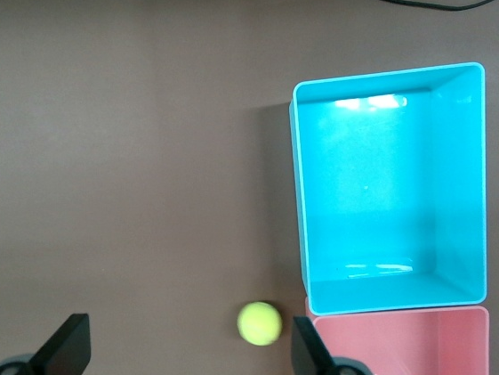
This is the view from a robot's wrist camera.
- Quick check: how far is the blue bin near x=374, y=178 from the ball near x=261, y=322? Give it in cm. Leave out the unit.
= 29.1
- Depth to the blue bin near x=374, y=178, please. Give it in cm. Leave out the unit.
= 54.2
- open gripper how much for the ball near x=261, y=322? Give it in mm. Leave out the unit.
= 76
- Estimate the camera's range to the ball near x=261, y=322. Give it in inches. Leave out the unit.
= 21.5
